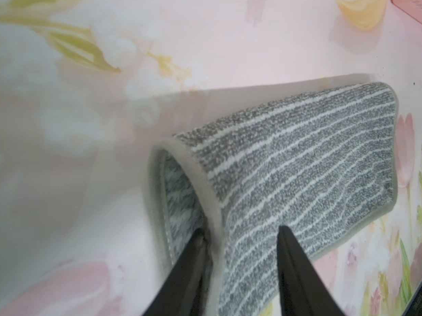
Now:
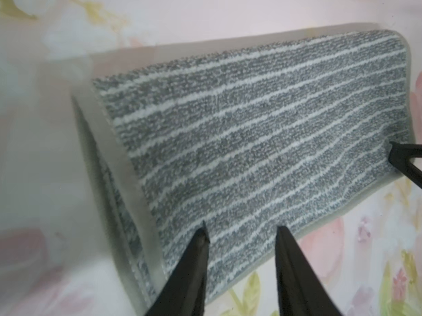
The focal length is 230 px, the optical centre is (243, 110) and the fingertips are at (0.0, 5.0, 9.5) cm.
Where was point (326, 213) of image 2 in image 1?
[330, 242]
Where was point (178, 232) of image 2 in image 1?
[231, 271]
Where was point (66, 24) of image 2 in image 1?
[142, 76]
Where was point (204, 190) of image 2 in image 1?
[251, 229]
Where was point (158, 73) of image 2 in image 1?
[229, 127]
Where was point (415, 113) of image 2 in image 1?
[395, 152]
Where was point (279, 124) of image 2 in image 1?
[302, 165]
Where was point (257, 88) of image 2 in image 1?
[293, 136]
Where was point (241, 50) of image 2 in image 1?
[281, 102]
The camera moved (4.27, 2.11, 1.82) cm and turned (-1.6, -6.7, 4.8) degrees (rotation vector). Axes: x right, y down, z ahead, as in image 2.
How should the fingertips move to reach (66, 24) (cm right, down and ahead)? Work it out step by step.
Match in image 1: (142, 76)
Lens distortion: small
Corrected for the turn = (142, 76) rotated by (1.6, 6.7, -4.8) degrees = (170, 78)
Shift in x = 170 - 66 = 104 px
Pixels from centre = 170 - 243 = -73 px
Depth = (focal length · move right - pixels from centre · move ahead) / shift = (230 · 4.27 - (-73) · 1.82) / 104 = (982.1 - (-132.86)) / 104 = 1114.96 / 104 = 10.7 cm
Right of the camera ≈ -8.2 cm
Down from the camera ≈ -3.8 cm
From the fingertips = (right, down, depth) - fingertips = (-8.2, -3.8, 10.7) - (0.0, 5.0, 9.5) = (-8.2, -8.8, 1.2) cm
Between the fingers? no
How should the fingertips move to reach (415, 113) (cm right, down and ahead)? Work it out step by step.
Match in image 1: (395, 152)
Lens distortion: small
Corrected for the turn = (395, 152) rotated by (1.6, 6.7, -4.8) degrees = (439, 134)
Shift in x = 439 - 415 = 24 px
Pixels from centre = 439 - 243 = 196 px
Depth = (focal length · move right - pixels from centre · move ahead) / shift = (230 · 4.27 - 196 · 1.82) / 24 = (982.1 - 356.72) / 24 = 625.38 / 24 = 26.1 cm
Right of the camera ≈ 19.7 cm
Down from the camera ≈ 0.4 cm
From the fingertips = (right, down, depth) - fingertips = (19.7, 0.4, 26.1) - (0.0, 5.0, 9.5) = (19.7, -4.6, 16.6) cm
Between the fingers? no
